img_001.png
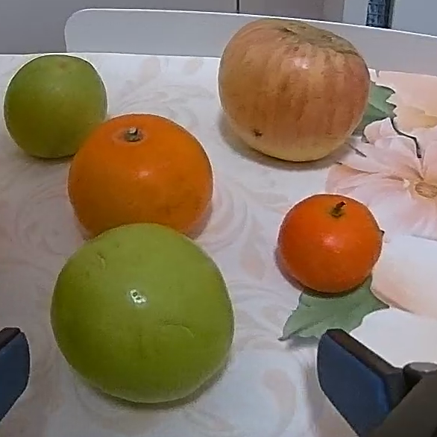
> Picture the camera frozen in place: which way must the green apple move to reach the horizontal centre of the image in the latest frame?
Right
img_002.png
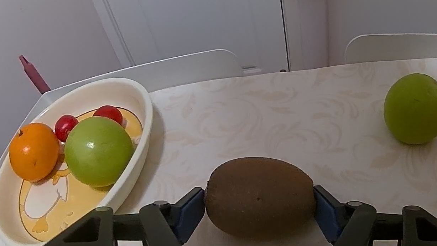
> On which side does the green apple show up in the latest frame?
Left
